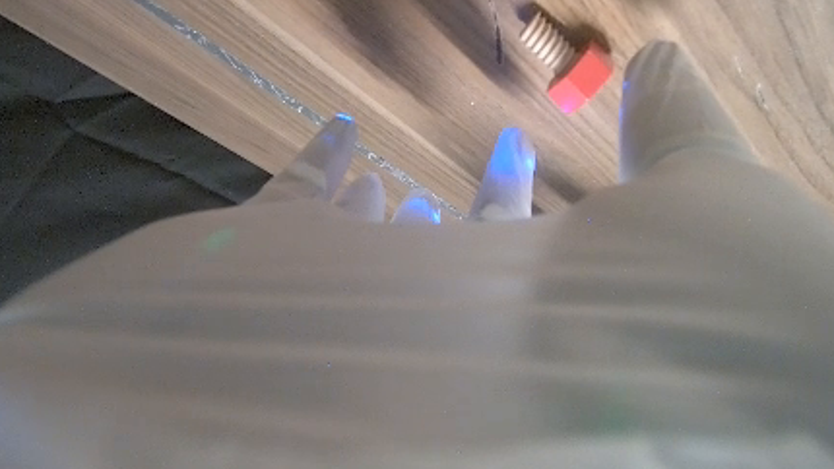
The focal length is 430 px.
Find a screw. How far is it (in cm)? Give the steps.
Location: (582, 66)
Edges: (525, 23), (594, 91)
Size in the image = sqrt((594 - 525)**2 + (91 - 23)**2) = 97 px
True size ~ 3.5 cm
Distance from the camera = focal length * true size / size in the image = 430 * 3.5 / 97 = 15.5 cm
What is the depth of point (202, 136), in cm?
52.2
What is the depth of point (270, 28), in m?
0.25
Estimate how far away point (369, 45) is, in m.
0.22
